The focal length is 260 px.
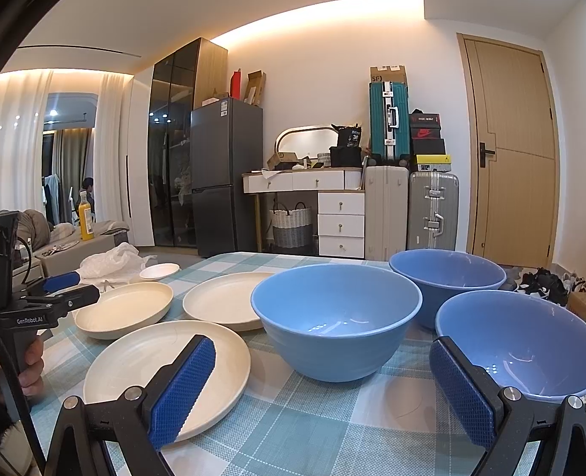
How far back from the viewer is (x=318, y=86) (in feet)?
7.655

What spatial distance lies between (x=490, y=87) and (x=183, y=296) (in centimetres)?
290.8

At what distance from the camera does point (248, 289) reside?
1.721ft

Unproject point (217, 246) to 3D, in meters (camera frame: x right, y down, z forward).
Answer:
(-0.773, 0.080, 2.600)

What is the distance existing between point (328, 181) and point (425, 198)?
2.532 feet

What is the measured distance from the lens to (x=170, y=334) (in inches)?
12.88

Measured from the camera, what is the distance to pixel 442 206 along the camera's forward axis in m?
1.672

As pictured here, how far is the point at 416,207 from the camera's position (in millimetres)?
1770

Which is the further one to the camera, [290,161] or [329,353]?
[290,161]

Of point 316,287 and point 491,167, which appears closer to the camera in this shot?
point 316,287

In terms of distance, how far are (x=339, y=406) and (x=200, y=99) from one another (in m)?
3.098

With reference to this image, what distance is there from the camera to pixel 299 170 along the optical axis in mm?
2137

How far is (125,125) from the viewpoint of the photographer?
301.2 centimetres

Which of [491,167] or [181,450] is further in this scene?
[491,167]

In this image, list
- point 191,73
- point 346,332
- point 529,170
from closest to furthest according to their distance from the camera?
point 346,332
point 529,170
point 191,73

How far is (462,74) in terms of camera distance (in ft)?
5.723

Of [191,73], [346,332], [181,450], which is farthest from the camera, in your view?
[191,73]

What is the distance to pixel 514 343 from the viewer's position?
199 mm

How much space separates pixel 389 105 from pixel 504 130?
124.5cm

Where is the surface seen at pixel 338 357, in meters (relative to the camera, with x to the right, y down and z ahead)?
(0.037, 0.102, 0.202)

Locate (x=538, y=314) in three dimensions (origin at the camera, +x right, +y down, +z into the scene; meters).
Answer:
(0.282, 0.080, 0.190)

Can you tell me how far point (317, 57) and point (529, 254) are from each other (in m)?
2.964

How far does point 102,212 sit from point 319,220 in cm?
318.4
